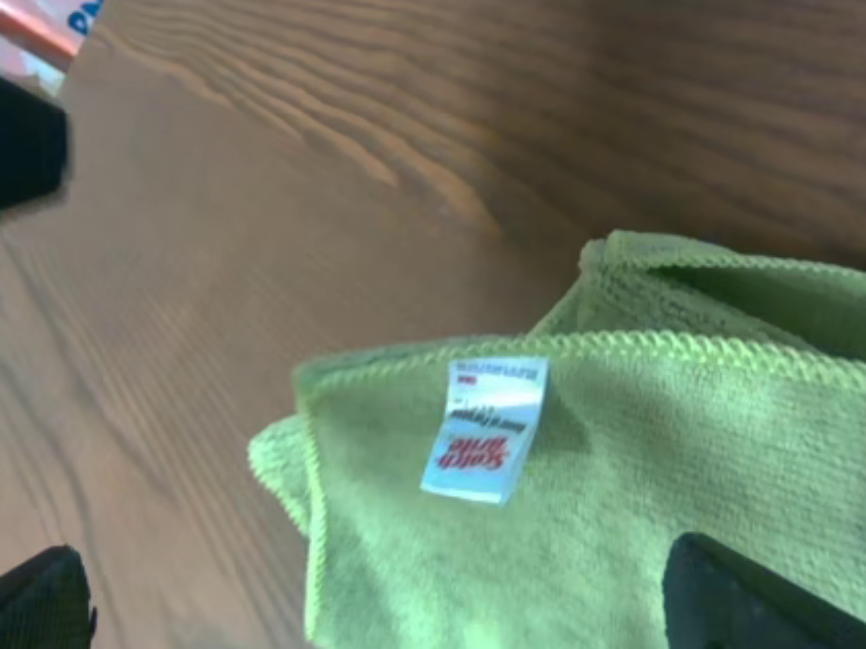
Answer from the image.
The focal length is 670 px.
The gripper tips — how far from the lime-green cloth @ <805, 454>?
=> 94 millimetres
